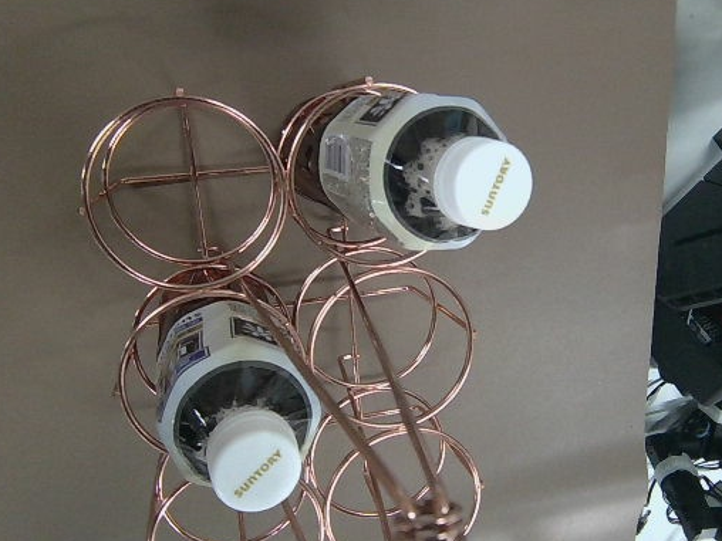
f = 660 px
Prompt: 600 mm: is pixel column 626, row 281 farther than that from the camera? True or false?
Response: false

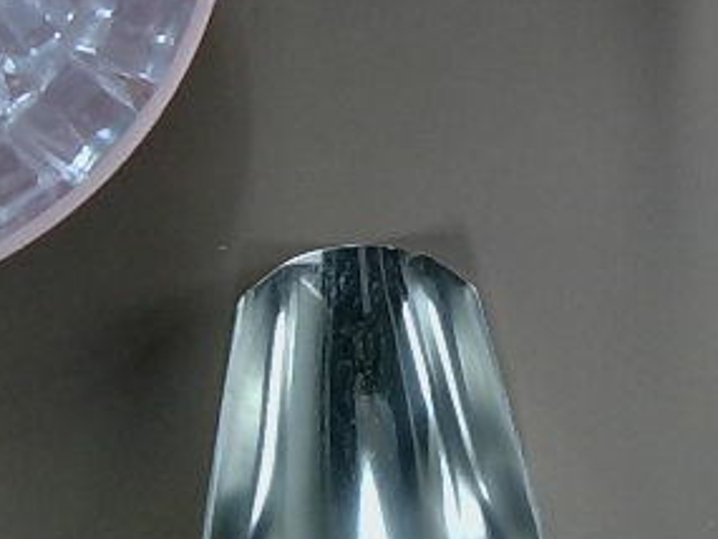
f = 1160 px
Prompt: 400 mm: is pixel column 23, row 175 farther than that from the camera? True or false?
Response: false

